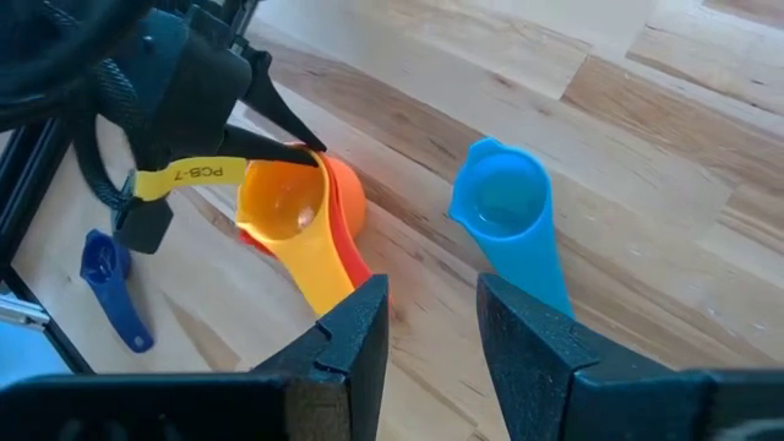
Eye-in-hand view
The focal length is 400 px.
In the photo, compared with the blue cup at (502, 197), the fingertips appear lower.
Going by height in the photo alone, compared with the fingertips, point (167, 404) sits lower.
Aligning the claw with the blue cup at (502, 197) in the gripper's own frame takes 5.6 cm to the right and 2.1 cm down.
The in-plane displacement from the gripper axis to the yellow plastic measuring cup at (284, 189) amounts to 9.6 cm to the left and 2.3 cm down.
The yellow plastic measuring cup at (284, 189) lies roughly 20.8 cm from the fingertips.
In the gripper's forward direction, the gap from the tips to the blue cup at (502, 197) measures 15.7 cm.
